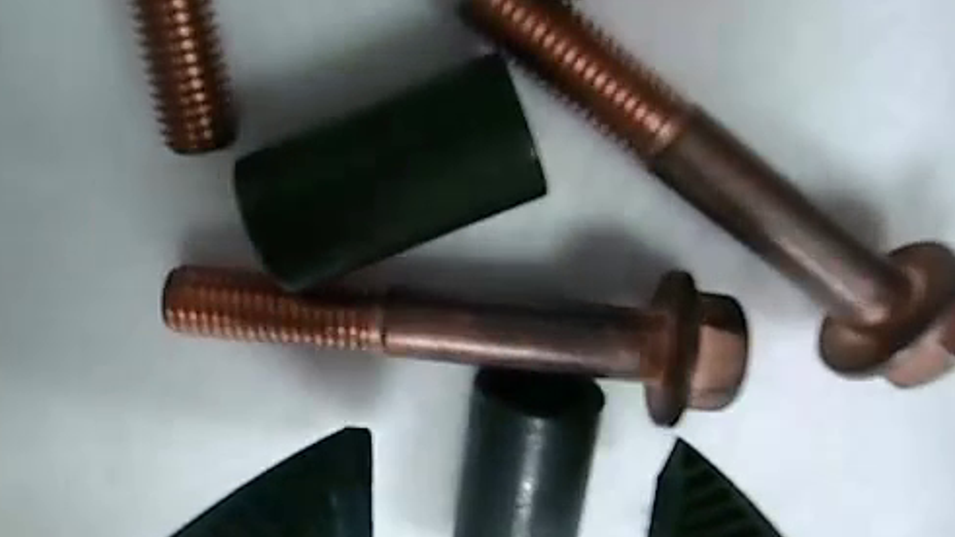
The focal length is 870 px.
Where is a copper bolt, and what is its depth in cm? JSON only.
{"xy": [446, 333], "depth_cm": 11.3}
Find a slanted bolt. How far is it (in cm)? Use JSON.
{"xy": [699, 160], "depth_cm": 10.4}
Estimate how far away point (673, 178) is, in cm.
10.6
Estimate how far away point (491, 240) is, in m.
0.118
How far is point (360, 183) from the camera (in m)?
0.100
